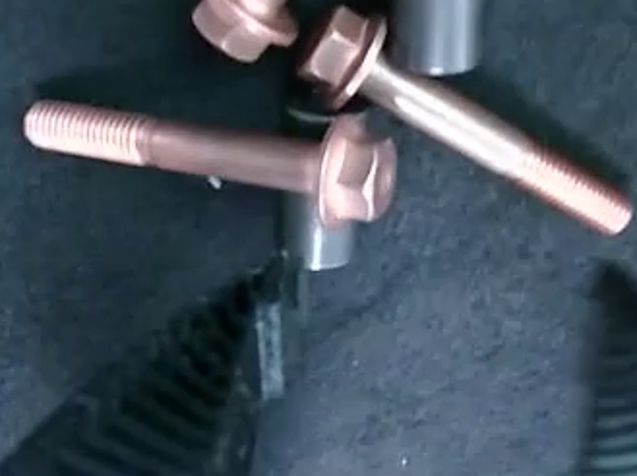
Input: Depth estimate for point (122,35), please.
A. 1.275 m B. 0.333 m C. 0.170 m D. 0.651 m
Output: C.
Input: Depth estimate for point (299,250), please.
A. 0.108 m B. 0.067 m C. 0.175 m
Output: C.
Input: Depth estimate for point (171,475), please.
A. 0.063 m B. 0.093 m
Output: B.
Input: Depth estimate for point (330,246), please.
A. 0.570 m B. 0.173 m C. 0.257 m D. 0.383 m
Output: B.
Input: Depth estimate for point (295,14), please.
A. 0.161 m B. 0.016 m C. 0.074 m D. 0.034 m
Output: A.
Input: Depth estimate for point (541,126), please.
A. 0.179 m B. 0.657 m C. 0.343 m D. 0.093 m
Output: A.
